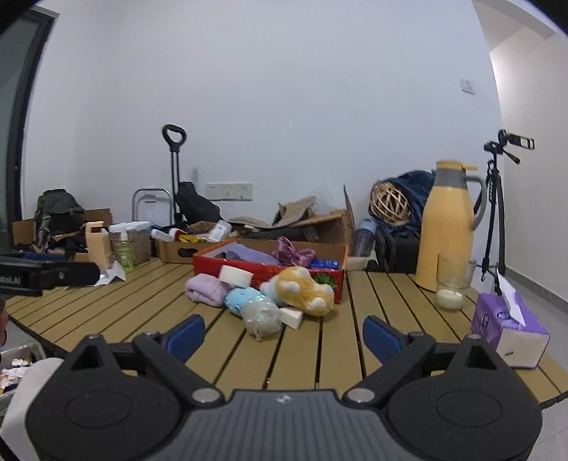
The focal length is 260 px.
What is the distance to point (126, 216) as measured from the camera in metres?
1.42

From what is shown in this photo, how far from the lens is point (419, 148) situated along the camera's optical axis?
1.09 metres

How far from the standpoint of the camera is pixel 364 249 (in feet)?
2.69

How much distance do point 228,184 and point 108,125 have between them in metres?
1.02

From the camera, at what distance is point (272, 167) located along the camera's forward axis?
1.24 metres

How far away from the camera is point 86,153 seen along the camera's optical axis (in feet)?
4.45

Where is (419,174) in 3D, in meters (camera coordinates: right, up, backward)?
(0.572, 0.349, -0.986)

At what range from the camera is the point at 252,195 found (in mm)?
1282

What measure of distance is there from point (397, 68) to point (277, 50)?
0.63 metres

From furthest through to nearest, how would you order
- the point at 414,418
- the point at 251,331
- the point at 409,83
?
1. the point at 409,83
2. the point at 251,331
3. the point at 414,418

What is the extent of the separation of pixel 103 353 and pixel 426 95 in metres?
1.49

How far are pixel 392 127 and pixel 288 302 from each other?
1095 millimetres

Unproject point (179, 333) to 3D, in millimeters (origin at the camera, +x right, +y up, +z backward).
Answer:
(-43, -32, -100)

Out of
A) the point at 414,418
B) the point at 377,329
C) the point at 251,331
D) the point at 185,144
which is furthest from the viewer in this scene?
the point at 185,144

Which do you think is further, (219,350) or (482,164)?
(482,164)

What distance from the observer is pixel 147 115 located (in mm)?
1251

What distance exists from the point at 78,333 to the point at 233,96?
1278 millimetres

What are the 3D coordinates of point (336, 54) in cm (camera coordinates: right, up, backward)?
(26.3, 103.6, -104.1)

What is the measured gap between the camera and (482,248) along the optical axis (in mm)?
1125

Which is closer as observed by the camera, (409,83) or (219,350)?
(219,350)

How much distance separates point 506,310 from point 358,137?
107.3 cm

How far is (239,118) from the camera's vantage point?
3.931 ft
